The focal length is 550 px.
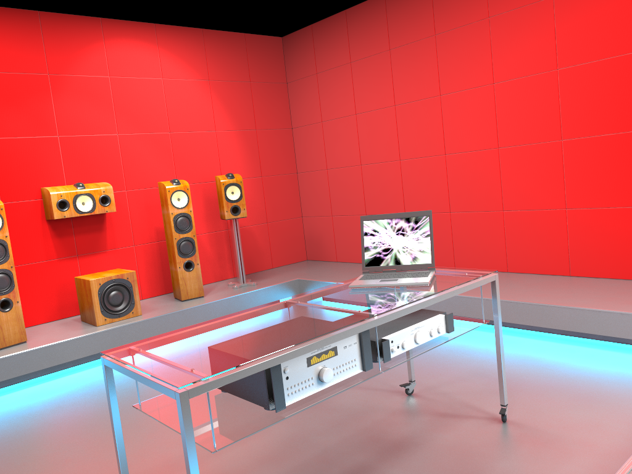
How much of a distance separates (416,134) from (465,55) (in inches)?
31.1

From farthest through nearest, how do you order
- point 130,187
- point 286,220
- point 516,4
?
1. point 286,220
2. point 130,187
3. point 516,4

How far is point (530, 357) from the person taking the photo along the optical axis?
3214 millimetres

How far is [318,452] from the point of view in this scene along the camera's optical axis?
238cm

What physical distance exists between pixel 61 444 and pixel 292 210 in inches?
149

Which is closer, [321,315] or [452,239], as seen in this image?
[321,315]

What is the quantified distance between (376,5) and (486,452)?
161 inches

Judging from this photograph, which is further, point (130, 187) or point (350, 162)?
point (350, 162)

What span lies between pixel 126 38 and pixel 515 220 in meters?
3.69

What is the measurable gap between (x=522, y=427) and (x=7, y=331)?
3339 millimetres

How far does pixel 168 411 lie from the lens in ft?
5.84

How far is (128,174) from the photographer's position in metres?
4.90

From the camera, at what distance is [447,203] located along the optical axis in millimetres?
4754

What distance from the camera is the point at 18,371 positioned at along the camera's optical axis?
3.61m

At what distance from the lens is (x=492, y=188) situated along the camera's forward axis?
4413mm

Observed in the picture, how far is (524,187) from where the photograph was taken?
13.8 feet

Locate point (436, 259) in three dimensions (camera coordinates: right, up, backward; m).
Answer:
(1.08, -0.20, -4.94)

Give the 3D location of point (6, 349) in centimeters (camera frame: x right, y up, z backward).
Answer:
(-212, -77, -374)

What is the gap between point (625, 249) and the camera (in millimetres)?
3736

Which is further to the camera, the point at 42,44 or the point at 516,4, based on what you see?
the point at 42,44

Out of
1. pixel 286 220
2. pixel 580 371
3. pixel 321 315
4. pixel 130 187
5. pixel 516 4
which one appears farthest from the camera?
pixel 286 220

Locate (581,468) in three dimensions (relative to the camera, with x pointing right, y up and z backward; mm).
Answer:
(989, -863, -2038)

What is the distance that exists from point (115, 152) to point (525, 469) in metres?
4.09
